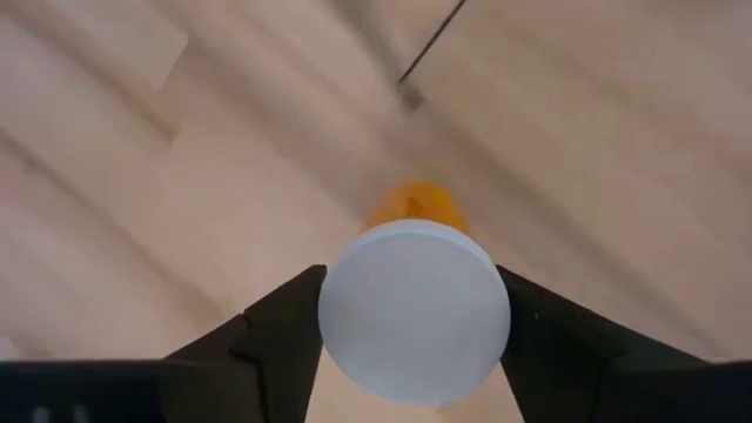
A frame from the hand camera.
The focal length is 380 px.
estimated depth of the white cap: 8.6 cm
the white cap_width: 4.4 cm
